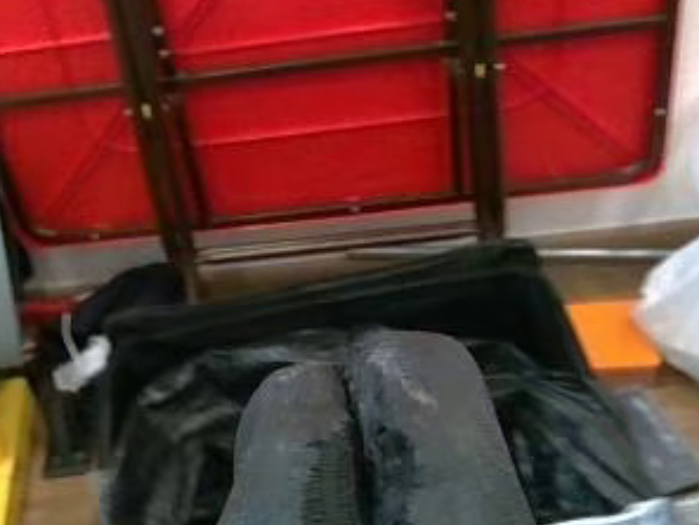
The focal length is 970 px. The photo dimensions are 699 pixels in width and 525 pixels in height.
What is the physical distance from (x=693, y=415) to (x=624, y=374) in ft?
0.307

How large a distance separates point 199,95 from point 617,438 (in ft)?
2.083

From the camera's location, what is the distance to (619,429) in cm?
90.6

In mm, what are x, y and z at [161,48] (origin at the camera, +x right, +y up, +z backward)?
(-222, 255, -1125)

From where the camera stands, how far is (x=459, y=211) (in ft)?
4.258

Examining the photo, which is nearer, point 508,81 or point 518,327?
point 518,327

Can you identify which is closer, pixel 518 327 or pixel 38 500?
pixel 518 327

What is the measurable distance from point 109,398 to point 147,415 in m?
0.043

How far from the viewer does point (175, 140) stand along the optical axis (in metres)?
1.185

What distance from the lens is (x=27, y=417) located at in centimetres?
131.4

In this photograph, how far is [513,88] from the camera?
119.7cm

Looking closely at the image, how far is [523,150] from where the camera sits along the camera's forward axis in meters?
1.251

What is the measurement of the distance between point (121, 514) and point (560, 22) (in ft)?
2.435

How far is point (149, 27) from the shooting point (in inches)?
42.49

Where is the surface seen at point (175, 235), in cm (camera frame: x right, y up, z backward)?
(-22.2, 3.6, -122.6)

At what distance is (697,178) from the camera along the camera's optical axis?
1265 mm

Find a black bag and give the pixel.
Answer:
[242,372]
